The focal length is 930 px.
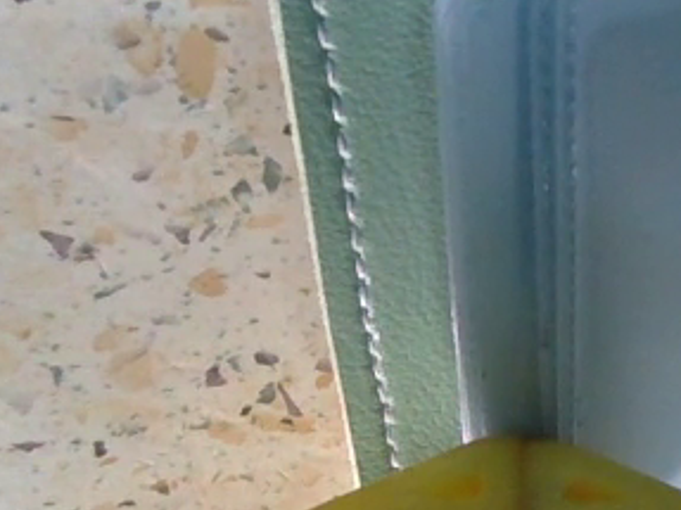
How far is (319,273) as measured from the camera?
0.280 ft

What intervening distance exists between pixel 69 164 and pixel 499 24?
3.6 cm

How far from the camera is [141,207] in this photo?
0.08 meters

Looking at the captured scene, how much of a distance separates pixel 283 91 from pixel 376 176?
0.035 ft

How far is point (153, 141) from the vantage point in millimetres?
77

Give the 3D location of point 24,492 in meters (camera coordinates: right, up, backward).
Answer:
(-0.028, -0.021, -0.092)

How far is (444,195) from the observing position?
81 mm

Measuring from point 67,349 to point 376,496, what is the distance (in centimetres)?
2.9

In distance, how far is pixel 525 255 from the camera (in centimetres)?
8.2

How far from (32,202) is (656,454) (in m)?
0.06

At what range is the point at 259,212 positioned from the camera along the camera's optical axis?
0.267ft

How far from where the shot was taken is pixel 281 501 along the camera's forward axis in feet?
0.32

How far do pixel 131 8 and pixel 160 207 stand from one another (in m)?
0.02

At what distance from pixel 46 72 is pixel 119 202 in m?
0.01

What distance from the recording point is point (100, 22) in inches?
2.82

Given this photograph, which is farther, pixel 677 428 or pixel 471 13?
pixel 677 428

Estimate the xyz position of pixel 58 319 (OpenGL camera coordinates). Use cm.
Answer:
(-2.3, -0.5, -8.4)

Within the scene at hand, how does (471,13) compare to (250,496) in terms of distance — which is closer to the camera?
(471,13)

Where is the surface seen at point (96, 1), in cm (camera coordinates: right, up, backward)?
(-1.8, 1.9, -7.1)

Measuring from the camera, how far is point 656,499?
76mm
